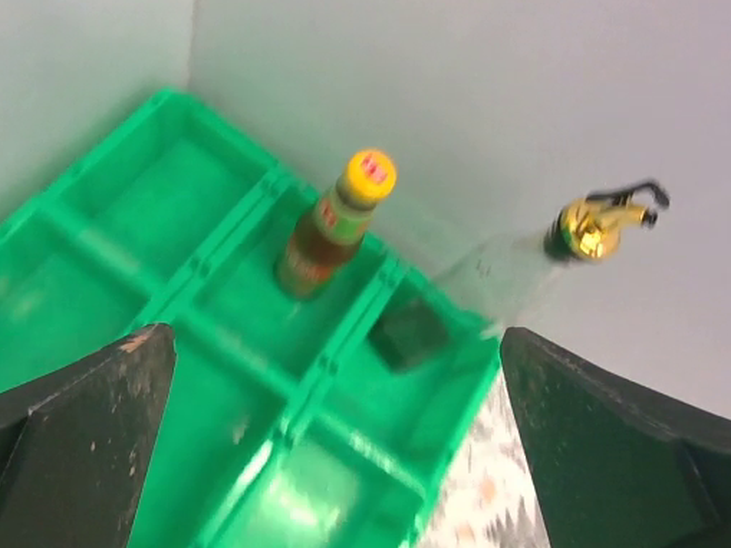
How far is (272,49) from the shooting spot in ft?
1.46

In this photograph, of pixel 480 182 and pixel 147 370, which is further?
pixel 480 182

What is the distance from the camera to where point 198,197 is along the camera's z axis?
0.51 m

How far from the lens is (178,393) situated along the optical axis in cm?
44.5

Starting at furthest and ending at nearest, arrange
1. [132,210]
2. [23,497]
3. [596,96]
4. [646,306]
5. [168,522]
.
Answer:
[132,210]
[646,306]
[168,522]
[596,96]
[23,497]

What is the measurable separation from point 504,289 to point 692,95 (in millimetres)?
147

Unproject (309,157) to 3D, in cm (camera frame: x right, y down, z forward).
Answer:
(-5.2, -10.9, 52.3)

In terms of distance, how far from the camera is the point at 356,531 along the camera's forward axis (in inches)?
18.07

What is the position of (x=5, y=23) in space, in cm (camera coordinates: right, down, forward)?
(-19.3, -13.4, 29.0)

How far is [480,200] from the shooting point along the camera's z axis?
0.45 meters

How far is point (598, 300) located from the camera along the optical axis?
0.47 meters

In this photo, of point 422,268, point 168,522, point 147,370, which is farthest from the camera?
point 422,268

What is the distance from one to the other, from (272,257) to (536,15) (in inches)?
11.75

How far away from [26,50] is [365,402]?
0.36m

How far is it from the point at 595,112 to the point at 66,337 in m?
0.41

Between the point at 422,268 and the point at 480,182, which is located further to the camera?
the point at 422,268

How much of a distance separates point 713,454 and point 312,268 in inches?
15.34

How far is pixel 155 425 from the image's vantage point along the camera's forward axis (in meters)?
0.14

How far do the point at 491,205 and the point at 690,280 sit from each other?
150 mm

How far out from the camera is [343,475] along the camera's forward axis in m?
0.47

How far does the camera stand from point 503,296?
356mm

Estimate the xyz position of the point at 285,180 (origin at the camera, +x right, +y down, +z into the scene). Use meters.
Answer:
(-0.067, -0.078, 0.464)

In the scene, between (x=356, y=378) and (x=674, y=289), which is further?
(x=356, y=378)
